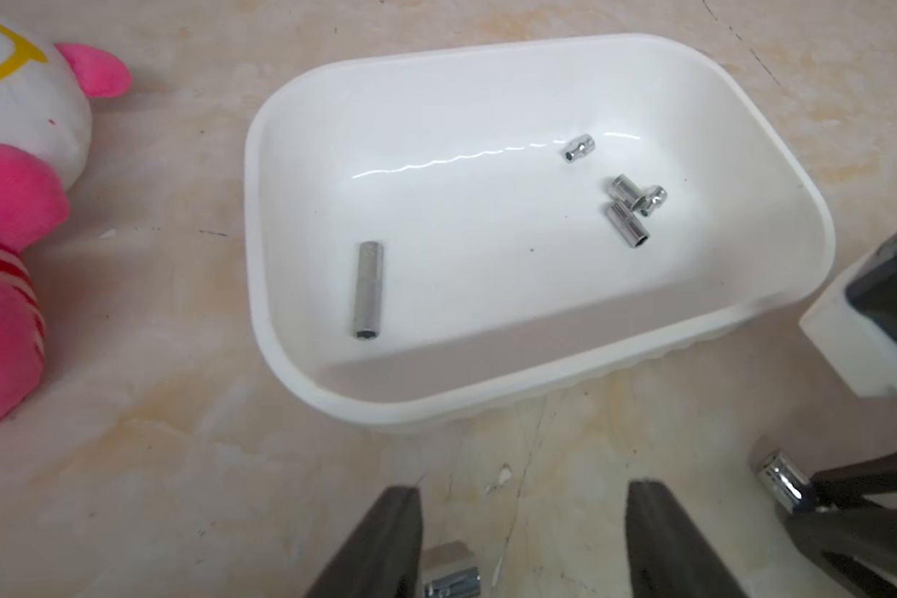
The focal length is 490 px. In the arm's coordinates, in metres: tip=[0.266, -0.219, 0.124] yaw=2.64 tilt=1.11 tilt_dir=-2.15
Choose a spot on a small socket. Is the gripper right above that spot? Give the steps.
Small socket: pixel (583, 143)
Where the gripper would land: (476, 559)
Error right in the picture: about 0.055 m
Error up in the picture: about 0.206 m
Picture right, in the arm's axes = (cos(yaw), sin(yaw)) = (cos(2.64), sin(2.64)) = (-0.877, 0.481)
Picture up, in the arm's axes = (-sin(yaw), cos(yaw)) = (-0.481, -0.877)
Move = error right * picture right + error up * picture up = 0.055 * (-0.877, 0.481) + 0.206 * (-0.481, -0.877) = (-0.147, -0.154) m
Goal = tip + move = (0.266, -0.219) + (-0.147, -0.154) = (0.119, -0.373) m
Length of the move = sqrt((-0.147)^2 + (-0.154)^2) = 0.213 m
Lined up (within 0.02 m)? 0.213 >= 0.02, so no
